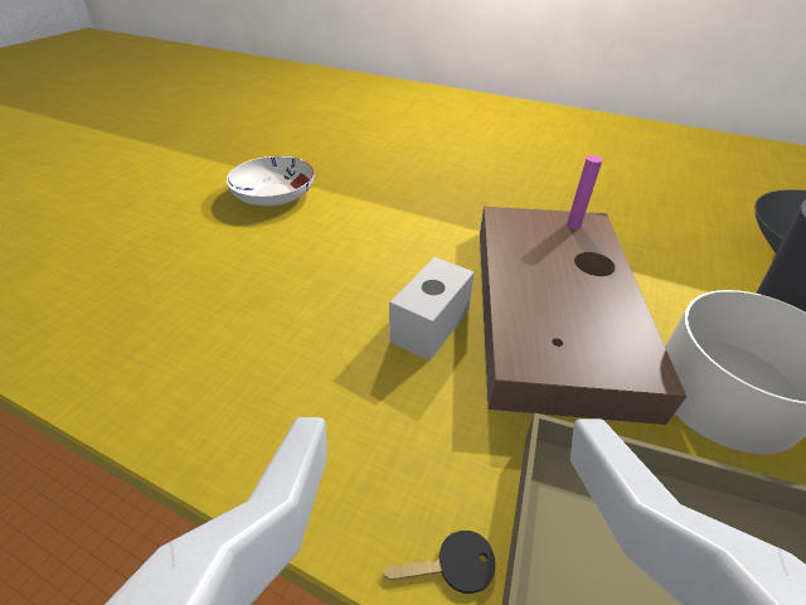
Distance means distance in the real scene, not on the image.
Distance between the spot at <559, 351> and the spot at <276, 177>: 35.9 cm
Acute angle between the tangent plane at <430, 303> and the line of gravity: 90°
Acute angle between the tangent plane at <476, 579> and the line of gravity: 90°
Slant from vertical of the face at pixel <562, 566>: 90°
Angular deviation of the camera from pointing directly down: 47°
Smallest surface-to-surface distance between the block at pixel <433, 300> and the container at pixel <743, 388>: 13.3 cm
